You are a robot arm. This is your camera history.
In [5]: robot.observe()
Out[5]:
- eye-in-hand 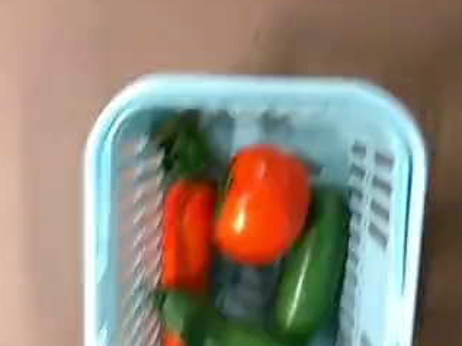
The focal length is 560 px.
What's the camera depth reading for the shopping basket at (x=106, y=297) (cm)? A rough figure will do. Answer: 35 cm
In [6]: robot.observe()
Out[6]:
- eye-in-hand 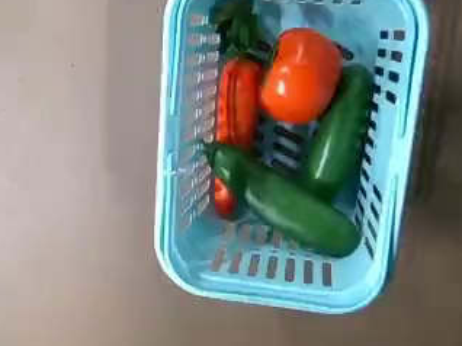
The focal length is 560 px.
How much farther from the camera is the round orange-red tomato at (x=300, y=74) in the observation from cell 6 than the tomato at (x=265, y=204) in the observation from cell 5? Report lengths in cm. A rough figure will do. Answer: 9 cm
